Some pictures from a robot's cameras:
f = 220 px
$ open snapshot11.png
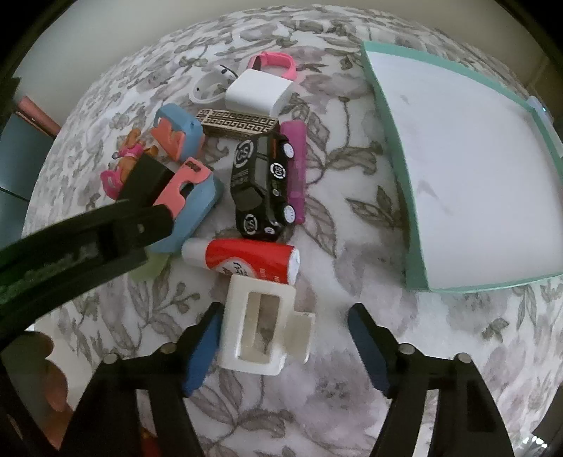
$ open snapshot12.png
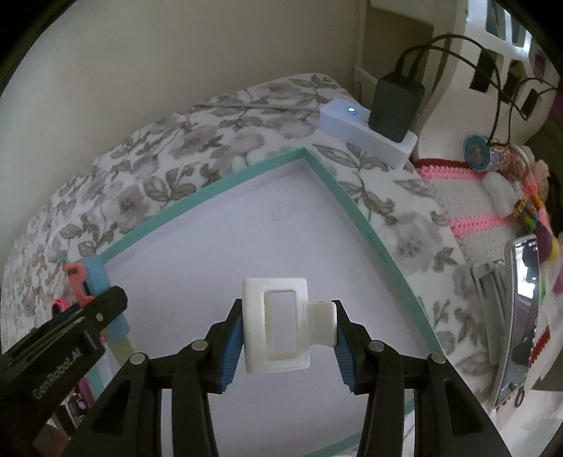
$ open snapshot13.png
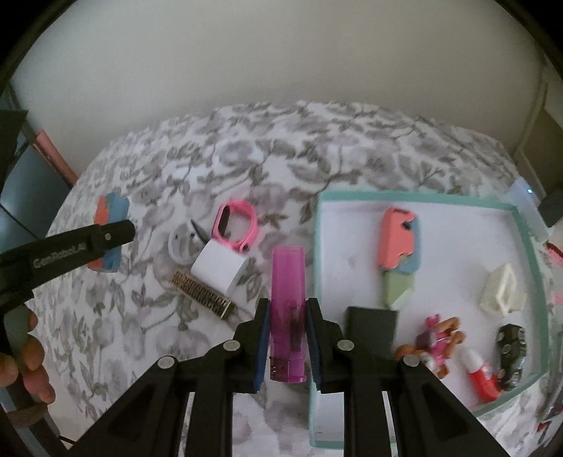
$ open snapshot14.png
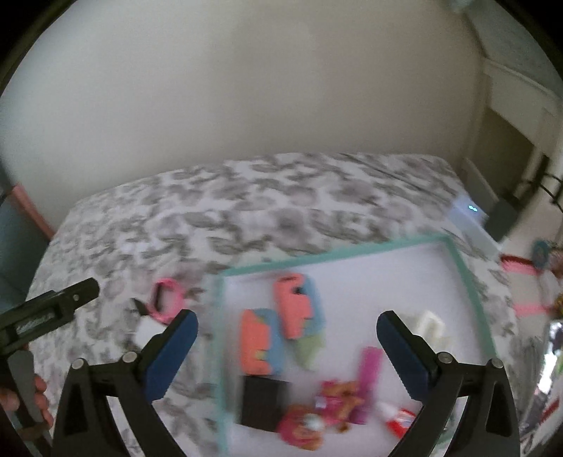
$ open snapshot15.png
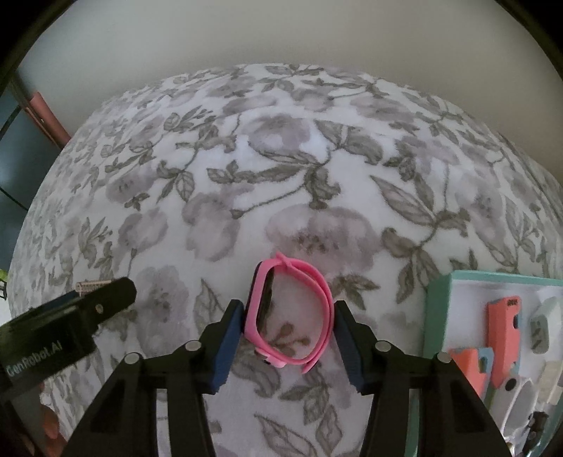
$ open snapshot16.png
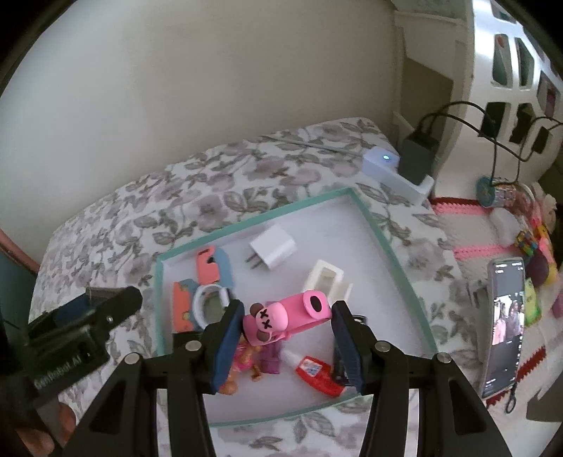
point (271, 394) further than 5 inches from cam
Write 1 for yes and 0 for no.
1
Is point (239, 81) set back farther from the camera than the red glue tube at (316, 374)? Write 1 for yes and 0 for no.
1
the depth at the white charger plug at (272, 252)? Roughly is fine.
10 inches
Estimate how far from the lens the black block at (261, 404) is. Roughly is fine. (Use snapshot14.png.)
6 inches
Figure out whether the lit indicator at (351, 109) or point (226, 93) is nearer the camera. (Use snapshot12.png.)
the lit indicator at (351, 109)
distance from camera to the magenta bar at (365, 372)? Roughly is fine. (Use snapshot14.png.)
7 inches
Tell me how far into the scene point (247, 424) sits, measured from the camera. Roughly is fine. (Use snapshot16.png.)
6 inches
